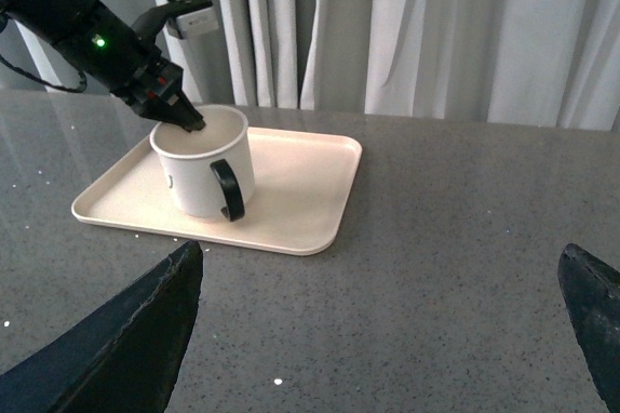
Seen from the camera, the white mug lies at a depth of 414 mm.
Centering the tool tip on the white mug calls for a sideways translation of 142 mm to the left.
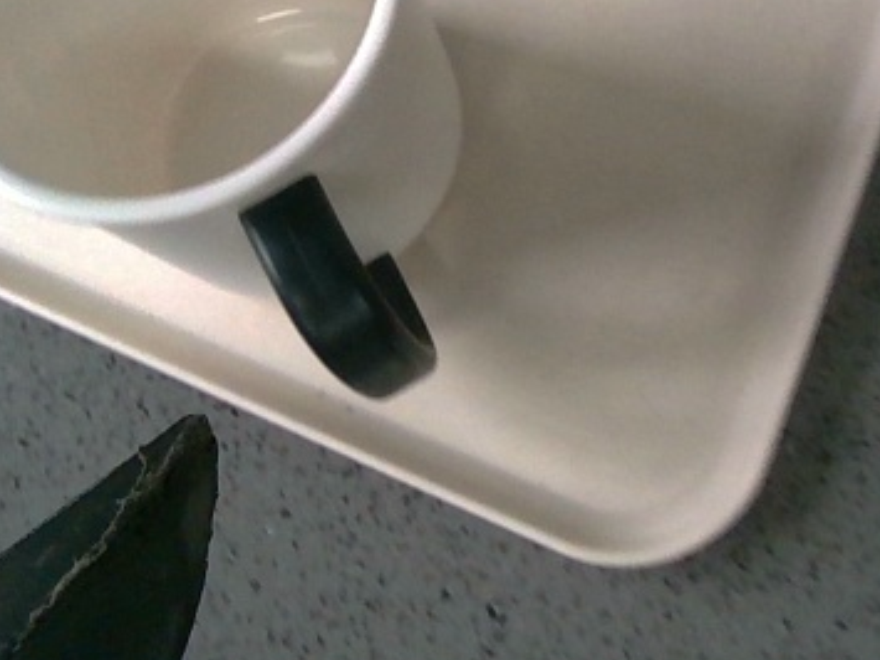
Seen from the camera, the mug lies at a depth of 258 mm.
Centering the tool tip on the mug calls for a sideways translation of 105 mm to the left.
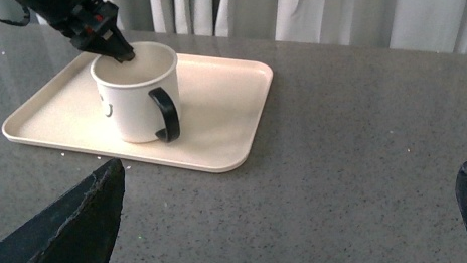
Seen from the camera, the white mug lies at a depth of 416 mm.
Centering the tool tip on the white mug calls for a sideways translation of 133 mm to the left.
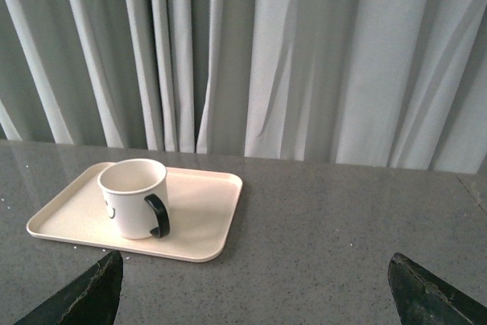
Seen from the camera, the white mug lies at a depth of 429 mm.
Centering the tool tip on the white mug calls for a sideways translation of 143 mm to the left.
